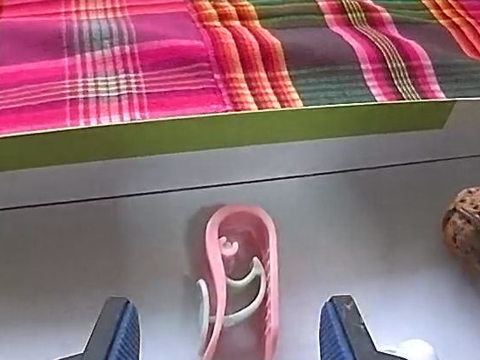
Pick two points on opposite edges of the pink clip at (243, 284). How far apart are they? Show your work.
Actual span ≈ 2.3 cm
Edge pixels: (198, 286), (277, 283)
Span in the image = √((277 − 198)² + (286 − 283)²) = 79 px
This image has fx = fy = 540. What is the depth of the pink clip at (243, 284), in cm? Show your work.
Depth = focal length × actual span / span in the image = 540 × 2.3 / 79 = 15.7 cm
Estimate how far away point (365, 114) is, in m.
0.18
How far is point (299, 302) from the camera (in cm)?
16.6
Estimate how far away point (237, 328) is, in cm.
15.8
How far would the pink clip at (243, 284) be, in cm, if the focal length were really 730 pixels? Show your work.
Depth = focal length × actual span / span in the image = 730 × 2.3 / 79 = 21.3 cm
